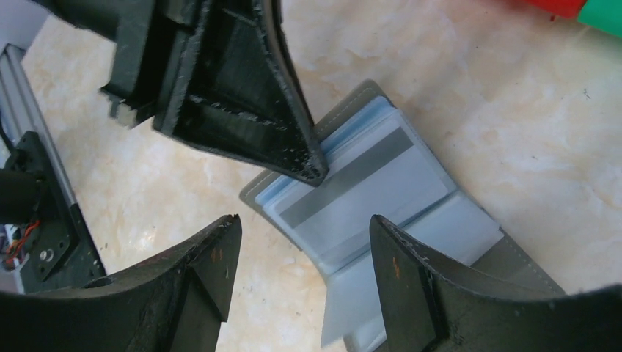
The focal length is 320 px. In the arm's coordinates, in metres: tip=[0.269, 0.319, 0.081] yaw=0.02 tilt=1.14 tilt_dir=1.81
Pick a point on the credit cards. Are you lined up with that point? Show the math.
Credit cards: at (345, 185)
Going straight down, the gripper lands at: (337, 228)
Gap right in the picture: about 0.009 m
Gap up in the picture: about 0.023 m
Picture right, in the arm's axes = (cos(yaw), sin(yaw)) = (cos(0.02), sin(0.02)) = (1.000, 0.020)
Picture up, in the arm's axes = (-sin(yaw), cos(yaw)) = (-0.020, 1.000)
Move = gap right * picture right + gap up * picture up = 0.009 * (1.000, 0.020) + 0.023 * (-0.020, 1.000) = (0.009, 0.023) m
Target = tip + move = (0.269, 0.319) + (0.009, 0.023) = (0.278, 0.342) m
Distance to move = sqrt(0.009^2 + 0.023^2) = 0.025 m
Lined up (within 0.02 m)? 0.025 >= 0.02, so no
